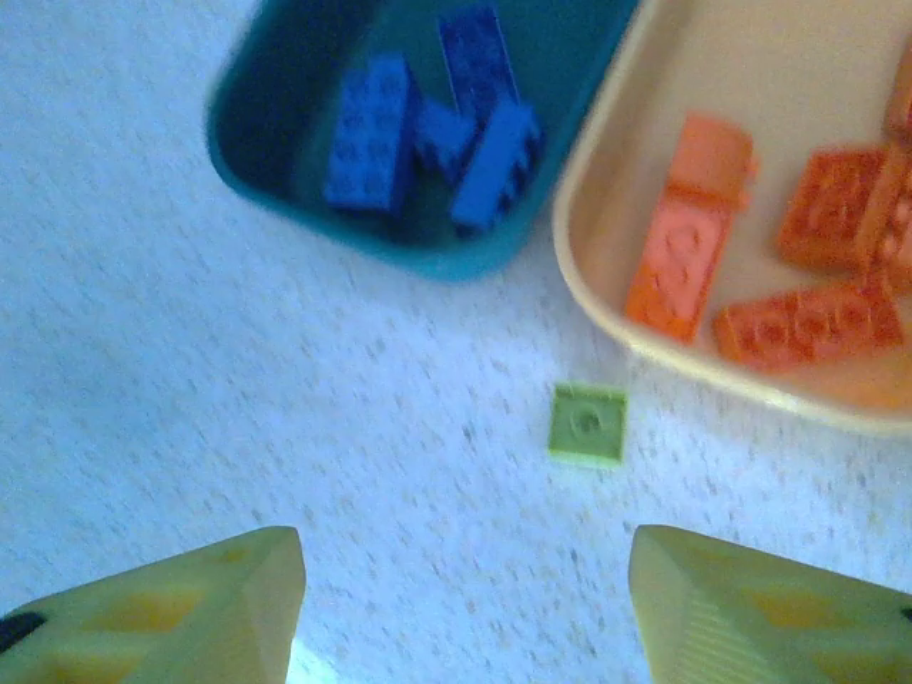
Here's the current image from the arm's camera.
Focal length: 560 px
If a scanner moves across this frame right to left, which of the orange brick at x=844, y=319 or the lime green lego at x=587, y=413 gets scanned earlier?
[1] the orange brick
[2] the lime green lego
1
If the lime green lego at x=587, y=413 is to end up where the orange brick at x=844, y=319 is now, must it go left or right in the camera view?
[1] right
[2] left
1
